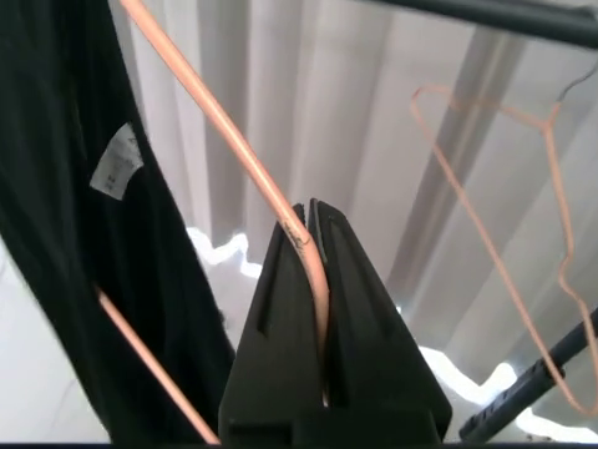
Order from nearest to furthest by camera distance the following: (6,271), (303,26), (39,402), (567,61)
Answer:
(567,61)
(303,26)
(39,402)
(6,271)

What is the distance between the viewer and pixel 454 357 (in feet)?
3.908

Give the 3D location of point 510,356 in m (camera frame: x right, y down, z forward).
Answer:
(0.557, 0.348, 1.089)

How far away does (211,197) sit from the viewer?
1.326m

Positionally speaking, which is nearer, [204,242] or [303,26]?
[303,26]

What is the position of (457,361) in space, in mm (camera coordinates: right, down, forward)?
(462, 398, 1195)

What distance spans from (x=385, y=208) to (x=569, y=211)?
385 millimetres

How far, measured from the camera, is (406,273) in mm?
1132

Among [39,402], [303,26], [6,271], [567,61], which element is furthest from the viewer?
[6,271]

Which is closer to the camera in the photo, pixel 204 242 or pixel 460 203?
pixel 460 203

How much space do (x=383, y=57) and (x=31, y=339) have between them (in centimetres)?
129.9

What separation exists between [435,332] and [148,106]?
1.102 meters

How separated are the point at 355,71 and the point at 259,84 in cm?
27.0

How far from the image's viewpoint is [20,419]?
1051mm

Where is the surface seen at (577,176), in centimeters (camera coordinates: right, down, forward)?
(52.4, -9.0, 78.3)

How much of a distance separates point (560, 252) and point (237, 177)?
2.887 ft

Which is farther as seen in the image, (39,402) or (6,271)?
(6,271)

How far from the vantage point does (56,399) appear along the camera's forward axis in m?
1.099

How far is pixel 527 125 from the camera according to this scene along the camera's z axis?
0.778 m

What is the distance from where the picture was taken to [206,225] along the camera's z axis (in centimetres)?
141.5

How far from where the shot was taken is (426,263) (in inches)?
42.06

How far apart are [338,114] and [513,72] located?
0.368 metres

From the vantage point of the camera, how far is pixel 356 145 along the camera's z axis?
3.236ft
